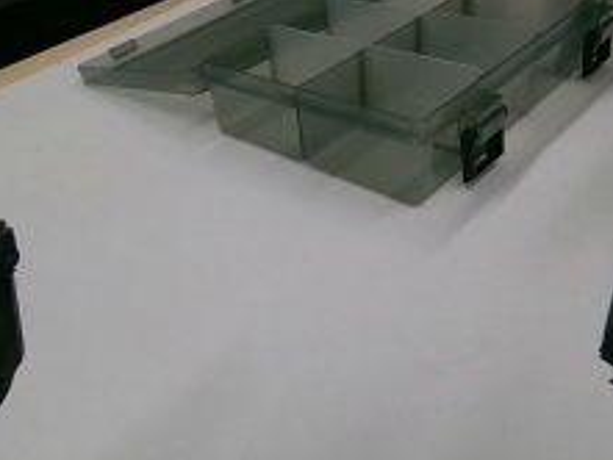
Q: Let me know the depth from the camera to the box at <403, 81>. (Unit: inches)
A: about 11.3 in
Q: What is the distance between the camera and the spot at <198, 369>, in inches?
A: about 7.8 in
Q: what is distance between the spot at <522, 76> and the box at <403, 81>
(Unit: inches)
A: about 2.1 in
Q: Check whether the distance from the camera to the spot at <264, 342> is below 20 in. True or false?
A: true
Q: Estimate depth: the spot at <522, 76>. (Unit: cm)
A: about 28.3 cm
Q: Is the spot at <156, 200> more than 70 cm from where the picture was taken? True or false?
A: false
